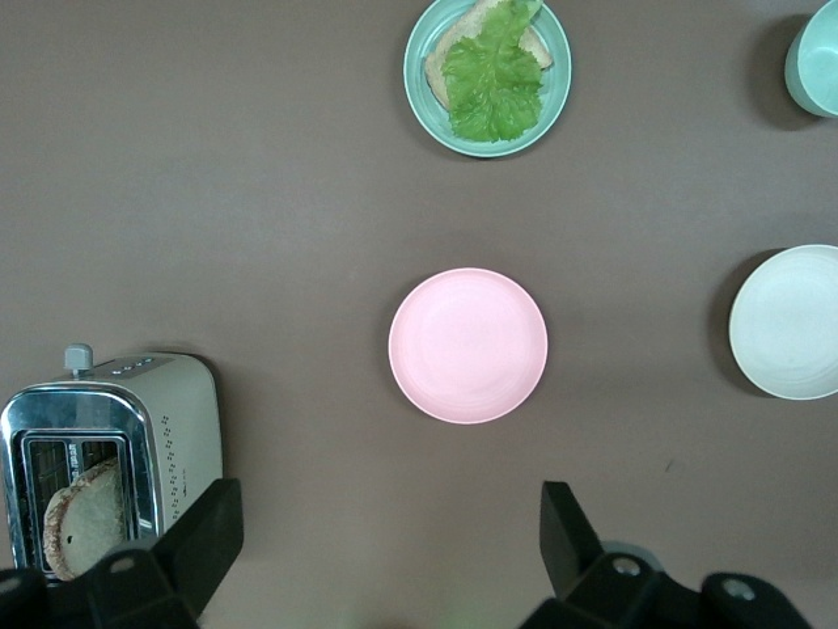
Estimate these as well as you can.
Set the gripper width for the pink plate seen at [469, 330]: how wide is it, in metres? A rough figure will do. 0.20 metres
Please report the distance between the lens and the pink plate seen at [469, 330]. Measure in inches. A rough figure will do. 26 inches
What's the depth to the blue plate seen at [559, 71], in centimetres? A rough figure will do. 61 centimetres
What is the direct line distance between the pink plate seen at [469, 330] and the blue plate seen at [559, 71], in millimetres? 337 millimetres
